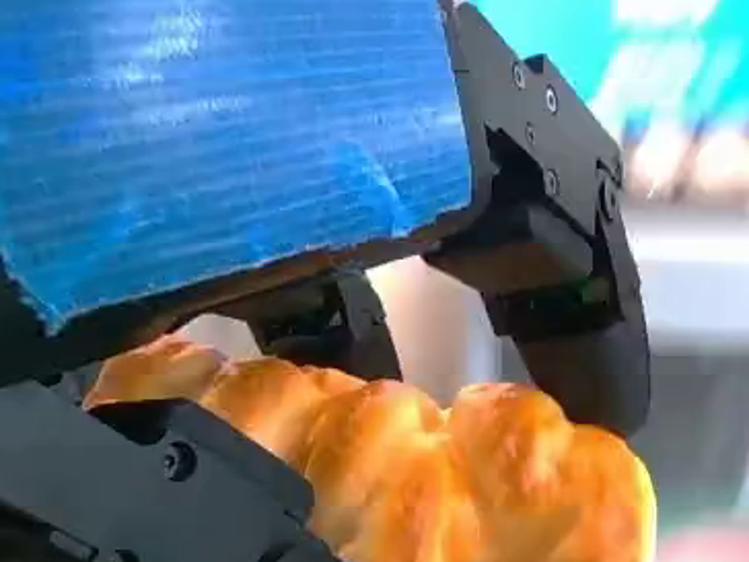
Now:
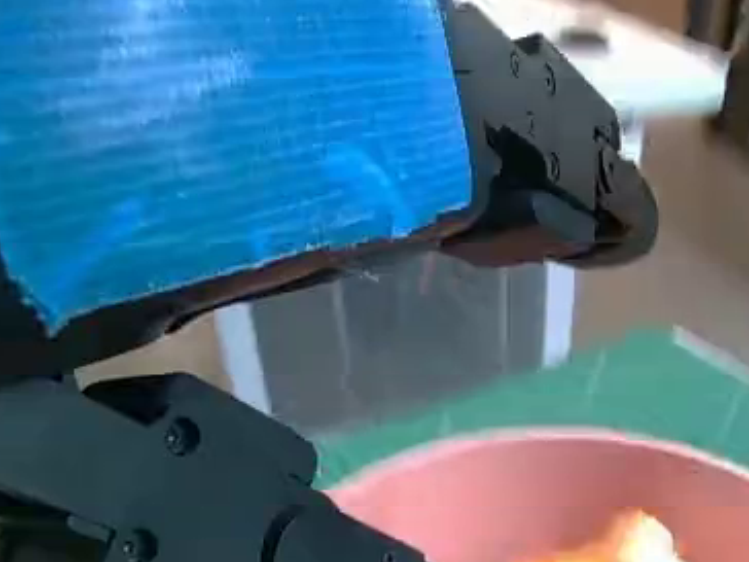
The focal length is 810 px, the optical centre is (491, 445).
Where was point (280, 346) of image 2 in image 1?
hidden
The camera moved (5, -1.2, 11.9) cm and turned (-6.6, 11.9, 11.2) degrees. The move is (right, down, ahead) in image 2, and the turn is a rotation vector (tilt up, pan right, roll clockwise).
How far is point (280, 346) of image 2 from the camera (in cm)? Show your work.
Same point in image 1: hidden, so can't triangulate
Depth ≈ 123.1 cm
